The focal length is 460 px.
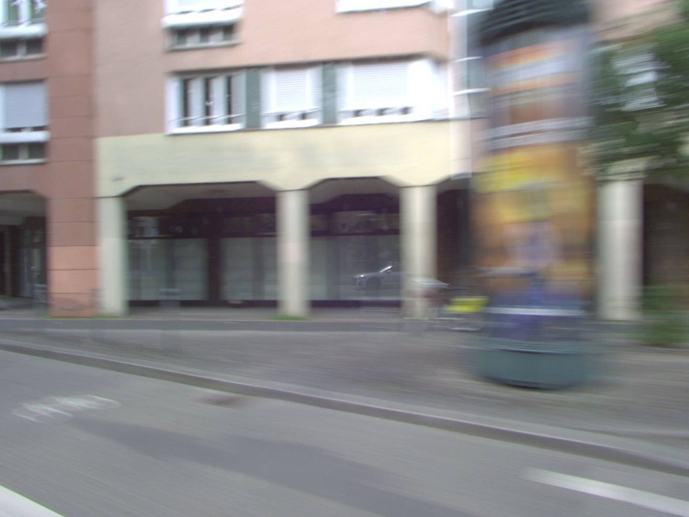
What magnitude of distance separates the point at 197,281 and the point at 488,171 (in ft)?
38.2

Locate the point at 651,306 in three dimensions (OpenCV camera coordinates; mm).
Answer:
(5003, 762, 7547)

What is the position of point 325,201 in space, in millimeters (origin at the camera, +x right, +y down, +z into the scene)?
(-578, -1683, 14228)

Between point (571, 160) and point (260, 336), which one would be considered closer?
point (571, 160)

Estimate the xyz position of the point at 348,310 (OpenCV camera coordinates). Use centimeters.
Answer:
(11, 146, 1365)

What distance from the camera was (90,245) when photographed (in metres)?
12.5

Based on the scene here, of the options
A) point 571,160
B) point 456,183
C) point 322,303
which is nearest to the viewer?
point 571,160

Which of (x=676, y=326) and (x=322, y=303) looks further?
(x=322, y=303)

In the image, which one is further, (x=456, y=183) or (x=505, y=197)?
(x=456, y=183)

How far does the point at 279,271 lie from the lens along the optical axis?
48.3 ft

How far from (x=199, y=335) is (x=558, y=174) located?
7.16 metres

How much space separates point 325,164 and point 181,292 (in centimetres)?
685

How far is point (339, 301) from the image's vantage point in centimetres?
1434

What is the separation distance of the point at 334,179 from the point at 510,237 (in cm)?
690

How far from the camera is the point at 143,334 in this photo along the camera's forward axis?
379 inches

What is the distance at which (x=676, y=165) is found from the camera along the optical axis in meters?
6.99

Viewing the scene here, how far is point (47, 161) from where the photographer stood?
12679 mm

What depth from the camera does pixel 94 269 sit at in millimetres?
12484

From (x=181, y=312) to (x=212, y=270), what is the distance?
7.03 ft

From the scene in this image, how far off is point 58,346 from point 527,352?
802cm

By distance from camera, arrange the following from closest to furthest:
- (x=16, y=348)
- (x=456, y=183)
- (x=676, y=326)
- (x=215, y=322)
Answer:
(x=676, y=326) < (x=16, y=348) < (x=215, y=322) < (x=456, y=183)

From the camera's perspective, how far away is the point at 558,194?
529cm

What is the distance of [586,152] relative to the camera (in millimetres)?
5306
